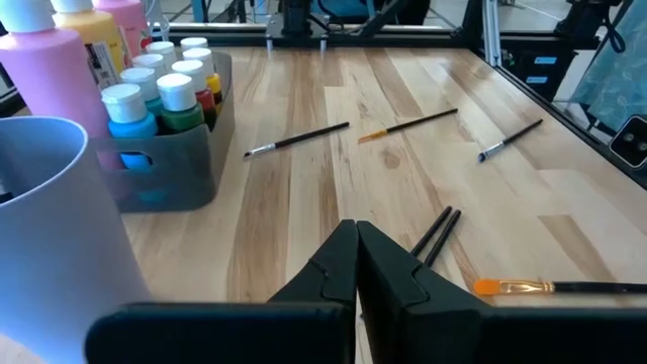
### Nearer to camera: the point at <31, 302>, or the point at <262, 263>?
Between the point at <31, 302> and the point at <262, 263>, the lens is nearest to the point at <31, 302>.

### 57 cm: is the point at <464, 279> farther than that from the camera?
No.

### Distance from camera: which is greater, the point at <558, 303> or the point at <627, 76>?
Measured from the camera, the farther of the point at <558, 303> and the point at <627, 76> is the point at <627, 76>.

### What's the as-the-crow-flies distance from the point at <31, 302> to the point at <262, 263>? In centimetres, please.
Going straight from the point at <31, 302> to the point at <262, 263> covers 13.8 cm.

